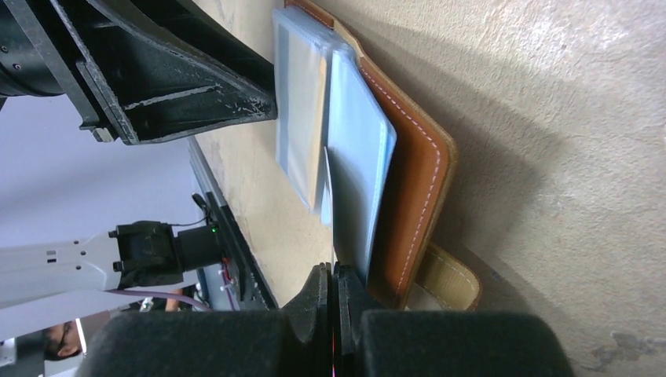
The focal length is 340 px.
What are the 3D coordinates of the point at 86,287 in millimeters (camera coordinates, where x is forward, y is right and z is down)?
(424, -318, 119)

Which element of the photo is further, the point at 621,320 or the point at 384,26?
the point at 384,26

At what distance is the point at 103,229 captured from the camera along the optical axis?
0.739 m

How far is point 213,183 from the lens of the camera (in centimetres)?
57.2

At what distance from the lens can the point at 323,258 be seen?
0.233 m

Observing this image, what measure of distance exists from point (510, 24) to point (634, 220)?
0.186 feet

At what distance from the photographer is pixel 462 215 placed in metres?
0.118

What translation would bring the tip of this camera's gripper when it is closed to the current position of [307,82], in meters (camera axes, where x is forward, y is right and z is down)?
(0.005, -0.012, -0.076)

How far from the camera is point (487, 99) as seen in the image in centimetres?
10.1

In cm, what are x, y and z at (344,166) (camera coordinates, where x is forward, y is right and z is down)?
(13.9, 0.2, -1.1)

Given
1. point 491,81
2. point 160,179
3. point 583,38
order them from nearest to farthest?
point 583,38 < point 491,81 < point 160,179

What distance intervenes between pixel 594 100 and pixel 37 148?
79.1cm

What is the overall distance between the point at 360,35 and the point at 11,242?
844 mm

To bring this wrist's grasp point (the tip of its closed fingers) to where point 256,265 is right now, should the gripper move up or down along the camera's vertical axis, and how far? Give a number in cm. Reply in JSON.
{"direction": "down", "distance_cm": 6.1}

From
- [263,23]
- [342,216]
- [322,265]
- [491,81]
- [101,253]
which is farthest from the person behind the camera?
[101,253]

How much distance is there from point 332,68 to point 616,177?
100mm

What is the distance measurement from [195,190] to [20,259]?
1.296 ft

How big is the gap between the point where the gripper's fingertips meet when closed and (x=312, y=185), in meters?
0.044

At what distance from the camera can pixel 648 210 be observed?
0.073 m

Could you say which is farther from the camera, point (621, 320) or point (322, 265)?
point (322, 265)

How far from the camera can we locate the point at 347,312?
81mm

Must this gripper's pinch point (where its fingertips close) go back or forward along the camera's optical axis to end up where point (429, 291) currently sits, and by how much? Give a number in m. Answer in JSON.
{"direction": "back", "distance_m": 0.023}

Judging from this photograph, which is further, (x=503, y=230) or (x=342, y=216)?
(x=342, y=216)

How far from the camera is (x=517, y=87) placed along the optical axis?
0.092 m

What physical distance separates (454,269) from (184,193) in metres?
0.787

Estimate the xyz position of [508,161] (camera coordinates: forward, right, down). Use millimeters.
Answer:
(99, 49, -9)

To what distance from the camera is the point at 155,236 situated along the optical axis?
469 mm
